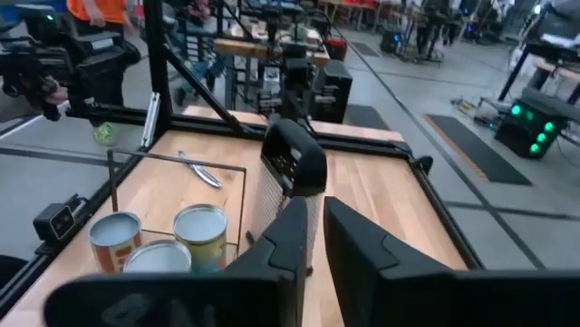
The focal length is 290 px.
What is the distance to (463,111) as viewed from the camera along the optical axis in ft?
13.33

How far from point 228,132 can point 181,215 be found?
0.51 metres

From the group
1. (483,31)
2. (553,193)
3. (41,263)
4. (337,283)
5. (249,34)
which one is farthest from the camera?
(483,31)

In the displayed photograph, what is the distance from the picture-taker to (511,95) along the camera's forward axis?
411.3cm

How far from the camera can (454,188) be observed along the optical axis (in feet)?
8.03

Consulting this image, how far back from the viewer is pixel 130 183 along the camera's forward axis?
24.95 inches

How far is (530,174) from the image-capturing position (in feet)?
9.27

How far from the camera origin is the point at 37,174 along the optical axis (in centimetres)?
177.6

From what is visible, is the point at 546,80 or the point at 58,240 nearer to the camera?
the point at 58,240

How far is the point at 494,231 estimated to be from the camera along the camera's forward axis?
81.09 inches

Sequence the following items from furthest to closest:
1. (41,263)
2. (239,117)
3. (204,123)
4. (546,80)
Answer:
(546,80) > (239,117) > (204,123) > (41,263)

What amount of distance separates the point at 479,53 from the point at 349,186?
262.35 inches

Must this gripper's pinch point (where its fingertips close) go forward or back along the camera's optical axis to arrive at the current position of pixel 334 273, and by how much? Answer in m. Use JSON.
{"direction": "back", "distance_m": 0.018}

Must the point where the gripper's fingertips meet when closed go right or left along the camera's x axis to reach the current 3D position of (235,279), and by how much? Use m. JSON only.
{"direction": "left", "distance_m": 0.017}

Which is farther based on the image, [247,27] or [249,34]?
[247,27]

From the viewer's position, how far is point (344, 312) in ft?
0.27

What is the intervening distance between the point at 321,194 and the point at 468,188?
253.5 centimetres

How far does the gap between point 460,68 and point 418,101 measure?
2.15 m

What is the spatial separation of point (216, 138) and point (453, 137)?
322.5 cm

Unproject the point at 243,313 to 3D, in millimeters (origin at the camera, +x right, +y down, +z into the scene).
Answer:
(-6, 18, 35)

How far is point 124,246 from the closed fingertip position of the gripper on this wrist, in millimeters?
370

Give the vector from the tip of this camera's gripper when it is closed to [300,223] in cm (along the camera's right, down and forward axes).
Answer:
(-0.8, -0.2, -2.8)

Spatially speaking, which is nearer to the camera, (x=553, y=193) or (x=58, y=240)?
(x=58, y=240)

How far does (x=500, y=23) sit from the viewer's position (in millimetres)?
5343

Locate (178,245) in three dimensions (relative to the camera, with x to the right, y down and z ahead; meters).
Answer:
(-0.130, 0.096, 0.340)

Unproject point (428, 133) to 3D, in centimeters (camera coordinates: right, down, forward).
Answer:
(154.9, -32.5, 329.1)

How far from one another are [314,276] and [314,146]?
0.24 metres
